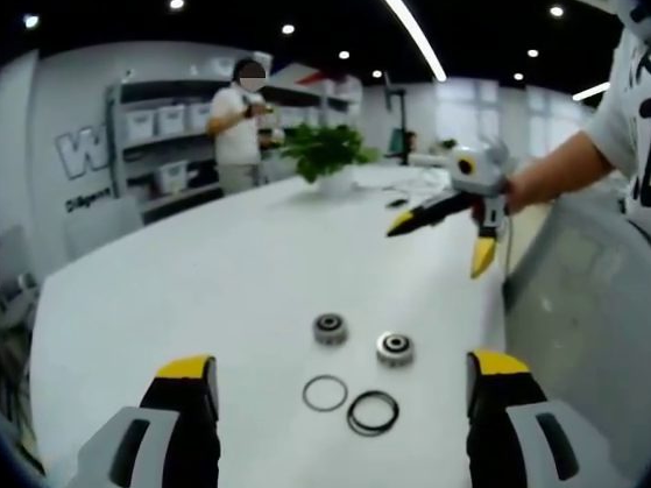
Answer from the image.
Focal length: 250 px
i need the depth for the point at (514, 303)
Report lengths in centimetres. Approximately 31.0 cm.
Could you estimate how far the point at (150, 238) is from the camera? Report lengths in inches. Approximately 28.1 in.
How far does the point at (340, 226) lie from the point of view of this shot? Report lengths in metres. Approximately 0.655 m.
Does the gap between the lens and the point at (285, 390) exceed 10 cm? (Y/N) Y.
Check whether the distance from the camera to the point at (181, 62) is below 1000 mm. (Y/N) N.
